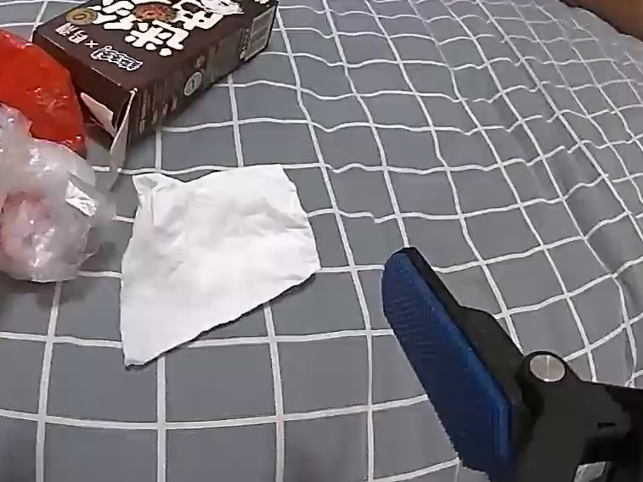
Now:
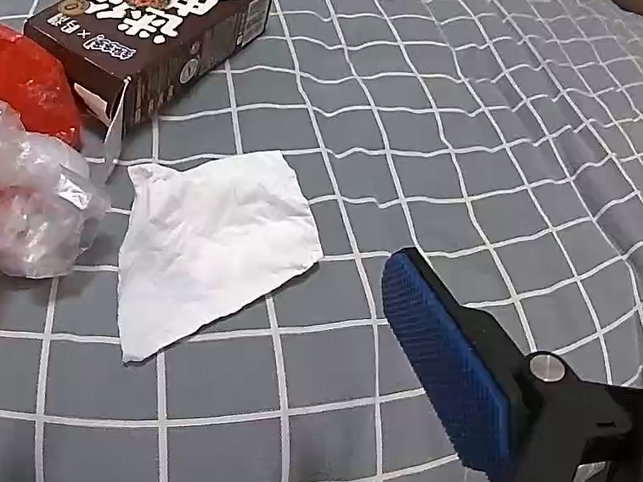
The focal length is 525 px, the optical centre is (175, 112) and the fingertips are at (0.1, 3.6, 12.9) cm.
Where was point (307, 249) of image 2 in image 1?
[305, 261]
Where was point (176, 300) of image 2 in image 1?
[177, 307]
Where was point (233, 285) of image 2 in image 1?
[232, 294]
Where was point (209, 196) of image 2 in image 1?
[211, 207]
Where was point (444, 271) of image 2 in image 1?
[443, 276]
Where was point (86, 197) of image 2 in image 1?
[93, 204]
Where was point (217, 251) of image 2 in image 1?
[217, 260]
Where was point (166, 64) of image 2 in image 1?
[172, 76]
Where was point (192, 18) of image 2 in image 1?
[198, 32]
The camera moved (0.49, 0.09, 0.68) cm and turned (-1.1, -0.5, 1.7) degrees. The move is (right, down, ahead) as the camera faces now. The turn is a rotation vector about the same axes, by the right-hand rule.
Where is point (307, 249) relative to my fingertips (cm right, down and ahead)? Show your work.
Same point in image 1: (305, 261)
Lens distortion: small
With the camera's turn undone = (305, 261) rotated by (1.1, 0.5, -1.7) degrees = (313, 247)
Shift in x = 313 - 307 = 6 px, too small to triangulate
Depth ~ 23.2 cm
Right of the camera ~ 6.1 cm
Down from the camera ~ 6.4 cm
Offset = (right, down, depth) - fingertips = (6.1, 6.4, 23.2) - (0.1, 3.6, 12.9) = (6.0, 2.8, 10.3) cm
Between the fingers? no
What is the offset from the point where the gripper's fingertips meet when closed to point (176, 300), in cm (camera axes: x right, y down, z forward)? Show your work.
Same point in image 1: (177, 307)
Lens distortion: small
With the camera's turn undone = (177, 307) rotated by (1.1, 0.5, -1.7) degrees = (187, 295)
Shift in x = 187 - 176 = 11 px
Pixels from centre = 187 - 175 = 12 px
Depth = (focal length * move right - pixels from centre * move ahead) / shift = (525 * 0.49 - 12 * 0.68) / 11 = (257.25 - 8.16) / 11 = 249.09 / 11 = 22.6 cm
Right of the camera ~ 0.0 cm
Down from the camera ~ 8.5 cm
Offset = (right, down, depth) - fingertips = (0.0, 8.5, 22.6) - (0.1, 3.6, 12.9) = (-0.1, 4.9, 9.7) cm
Between the fingers? no
